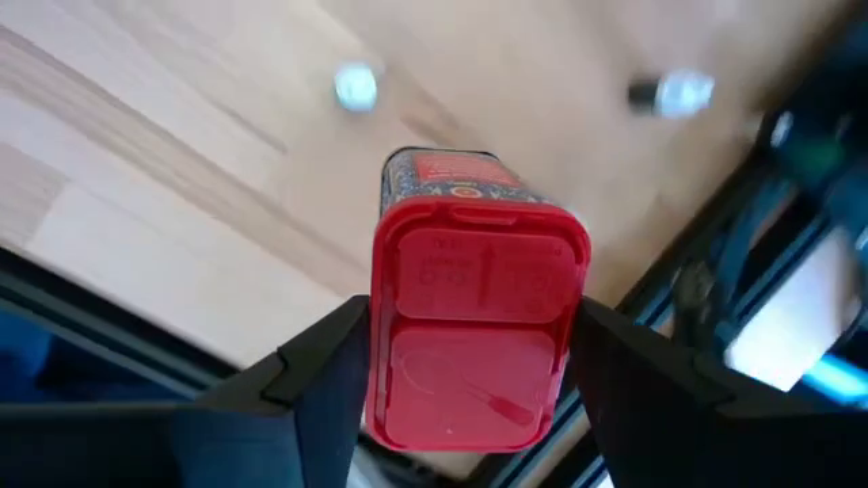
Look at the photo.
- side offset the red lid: Left by 2.1 centimetres.
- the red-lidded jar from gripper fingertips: 1.2 centimetres.
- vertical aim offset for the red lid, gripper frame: Down by 0.3 centimetres.
